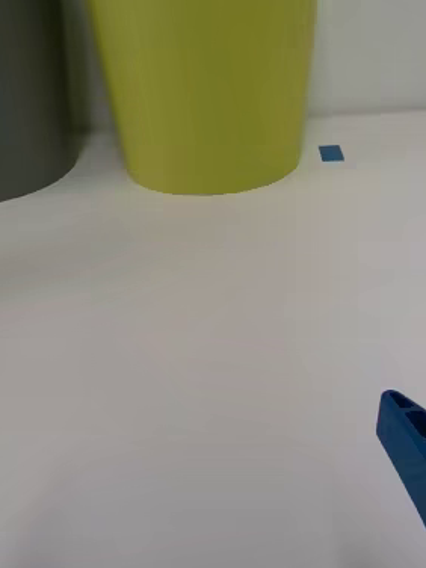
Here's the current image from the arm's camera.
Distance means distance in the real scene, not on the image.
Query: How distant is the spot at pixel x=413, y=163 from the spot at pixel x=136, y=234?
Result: Estimated: 9.6 inches.
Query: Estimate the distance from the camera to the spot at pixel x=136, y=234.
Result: About 16.7 inches.
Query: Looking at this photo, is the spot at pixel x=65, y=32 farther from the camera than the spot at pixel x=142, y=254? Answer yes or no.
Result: yes
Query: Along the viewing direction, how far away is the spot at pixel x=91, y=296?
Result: 14.2 inches from the camera.
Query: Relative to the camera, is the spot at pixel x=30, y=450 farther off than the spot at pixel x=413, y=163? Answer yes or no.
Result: no
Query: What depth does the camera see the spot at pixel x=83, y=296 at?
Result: The camera is 14.2 inches from the spot at pixel x=83, y=296.
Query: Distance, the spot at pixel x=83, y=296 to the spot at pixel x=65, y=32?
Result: Somewhere around 12.4 inches.
